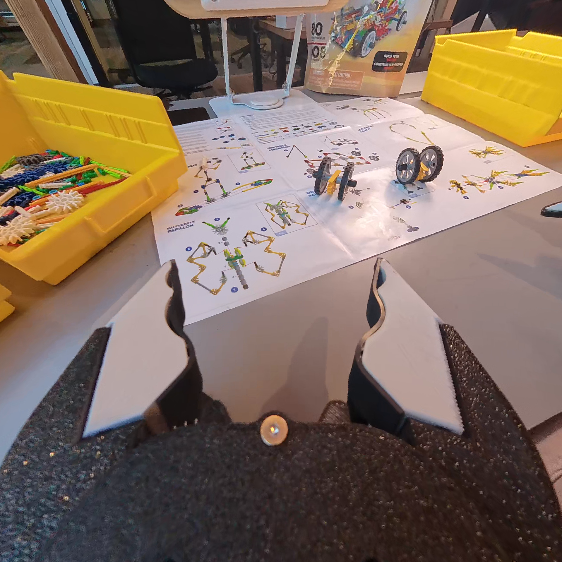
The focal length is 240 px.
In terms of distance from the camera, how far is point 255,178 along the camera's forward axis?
0.346m

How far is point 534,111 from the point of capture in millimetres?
371

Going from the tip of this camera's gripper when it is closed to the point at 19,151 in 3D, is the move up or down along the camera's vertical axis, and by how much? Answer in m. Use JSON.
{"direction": "up", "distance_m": 0.183}

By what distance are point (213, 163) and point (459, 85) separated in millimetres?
505

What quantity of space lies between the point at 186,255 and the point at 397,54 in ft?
2.056

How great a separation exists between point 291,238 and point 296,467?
240 millimetres

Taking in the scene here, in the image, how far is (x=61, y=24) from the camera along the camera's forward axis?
2.121m

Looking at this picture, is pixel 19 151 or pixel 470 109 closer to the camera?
pixel 19 151

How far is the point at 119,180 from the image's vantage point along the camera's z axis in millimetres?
332

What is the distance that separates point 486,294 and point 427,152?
8.44 inches

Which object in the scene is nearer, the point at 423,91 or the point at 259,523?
the point at 259,523

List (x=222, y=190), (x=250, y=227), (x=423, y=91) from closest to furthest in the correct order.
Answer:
(x=250, y=227) → (x=222, y=190) → (x=423, y=91)

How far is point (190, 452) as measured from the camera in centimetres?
4.8

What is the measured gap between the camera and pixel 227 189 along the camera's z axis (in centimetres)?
32.8

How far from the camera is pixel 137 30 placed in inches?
60.25

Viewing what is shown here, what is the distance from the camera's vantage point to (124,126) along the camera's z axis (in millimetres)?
294

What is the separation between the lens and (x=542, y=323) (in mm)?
205

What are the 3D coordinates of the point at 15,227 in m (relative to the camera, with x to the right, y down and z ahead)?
(-0.290, -0.058, 0.257)

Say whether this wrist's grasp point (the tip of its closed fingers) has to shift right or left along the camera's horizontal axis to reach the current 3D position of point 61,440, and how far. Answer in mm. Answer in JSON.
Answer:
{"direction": "left", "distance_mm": 50}

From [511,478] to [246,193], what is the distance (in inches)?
13.06

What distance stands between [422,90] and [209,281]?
0.741 m

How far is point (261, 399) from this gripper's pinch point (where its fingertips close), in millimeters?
102

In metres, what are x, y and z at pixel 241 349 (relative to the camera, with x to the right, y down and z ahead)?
(-0.032, 0.055, 0.192)

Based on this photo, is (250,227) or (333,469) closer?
(333,469)

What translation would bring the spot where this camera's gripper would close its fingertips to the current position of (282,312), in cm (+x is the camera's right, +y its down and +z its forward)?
(0.2, 4.2, 6.0)

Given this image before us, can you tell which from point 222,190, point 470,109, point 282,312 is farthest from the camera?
point 470,109

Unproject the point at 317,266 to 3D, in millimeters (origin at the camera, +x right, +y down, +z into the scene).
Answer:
(38, -15, 245)
